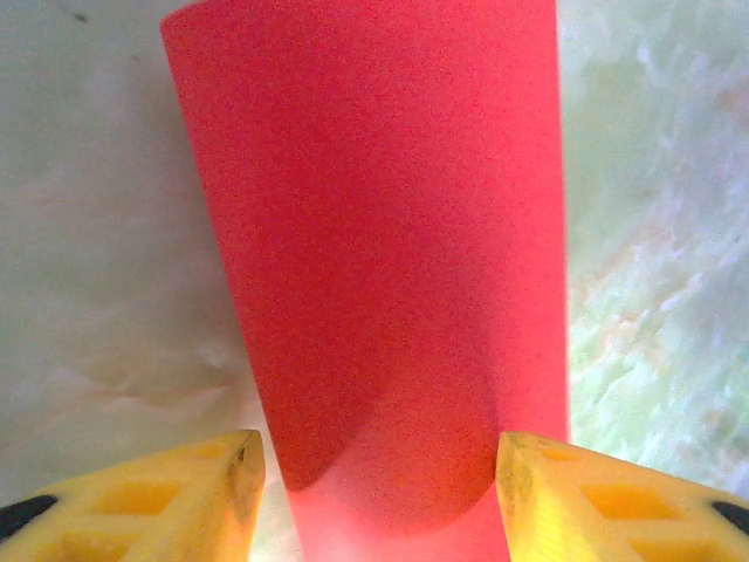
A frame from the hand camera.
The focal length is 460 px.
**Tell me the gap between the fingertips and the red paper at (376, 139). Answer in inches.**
2.2 inches

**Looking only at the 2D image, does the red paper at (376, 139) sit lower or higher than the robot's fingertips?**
higher

